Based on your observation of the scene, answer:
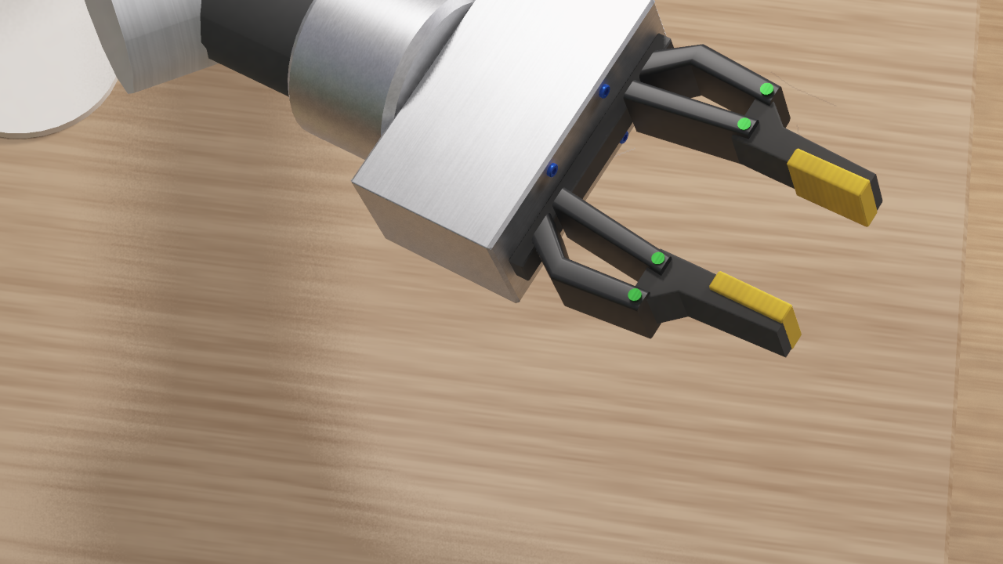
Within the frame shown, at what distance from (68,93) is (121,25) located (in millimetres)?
312

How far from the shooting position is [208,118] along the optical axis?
4.272ft

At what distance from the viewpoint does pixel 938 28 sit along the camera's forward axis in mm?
1336

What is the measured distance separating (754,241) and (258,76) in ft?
1.092

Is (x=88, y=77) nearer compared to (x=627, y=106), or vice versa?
(x=627, y=106)

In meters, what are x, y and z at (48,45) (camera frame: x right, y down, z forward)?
(-0.215, -0.112, 1.319)

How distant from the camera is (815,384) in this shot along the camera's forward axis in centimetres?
122.8

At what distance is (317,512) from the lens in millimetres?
1191

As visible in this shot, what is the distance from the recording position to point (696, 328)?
1243mm

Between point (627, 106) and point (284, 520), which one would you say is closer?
point (627, 106)

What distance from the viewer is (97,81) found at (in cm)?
130.8

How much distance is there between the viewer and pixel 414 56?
0.961 metres

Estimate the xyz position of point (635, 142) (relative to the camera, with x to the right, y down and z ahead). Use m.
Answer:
(0.062, -0.065, 1.298)

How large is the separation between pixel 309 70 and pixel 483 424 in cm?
28.1

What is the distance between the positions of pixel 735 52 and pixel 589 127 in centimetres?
38.1

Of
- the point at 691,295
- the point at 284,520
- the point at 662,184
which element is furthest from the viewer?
the point at 662,184

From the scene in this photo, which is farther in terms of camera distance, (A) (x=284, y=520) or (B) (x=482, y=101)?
(A) (x=284, y=520)

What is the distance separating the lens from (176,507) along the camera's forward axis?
1191 mm

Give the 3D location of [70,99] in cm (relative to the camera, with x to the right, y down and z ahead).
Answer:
(-20.2, -8.6, 130.2)

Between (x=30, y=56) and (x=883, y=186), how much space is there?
405 mm

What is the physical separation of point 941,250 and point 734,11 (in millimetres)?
163

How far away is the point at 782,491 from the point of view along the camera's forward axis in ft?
3.934

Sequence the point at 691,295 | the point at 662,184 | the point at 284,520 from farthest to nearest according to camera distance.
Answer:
1. the point at 662,184
2. the point at 284,520
3. the point at 691,295
